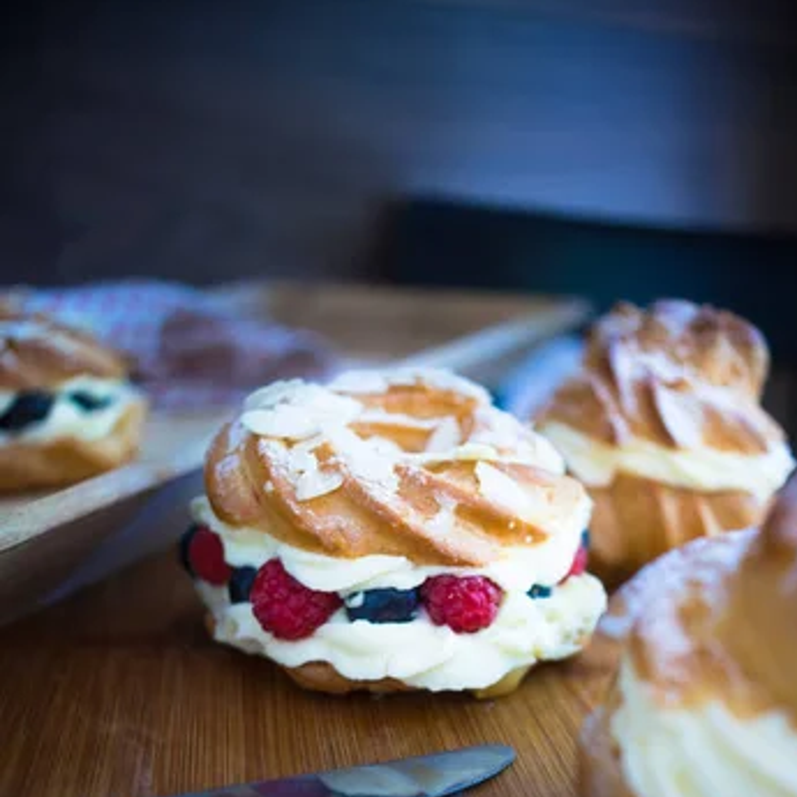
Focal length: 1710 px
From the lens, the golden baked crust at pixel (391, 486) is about 13.6 inches away.
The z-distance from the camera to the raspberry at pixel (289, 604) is 13.7 inches.
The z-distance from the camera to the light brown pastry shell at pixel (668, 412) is 15.6 inches.
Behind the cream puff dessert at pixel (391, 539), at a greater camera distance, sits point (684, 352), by 2.8 inches.
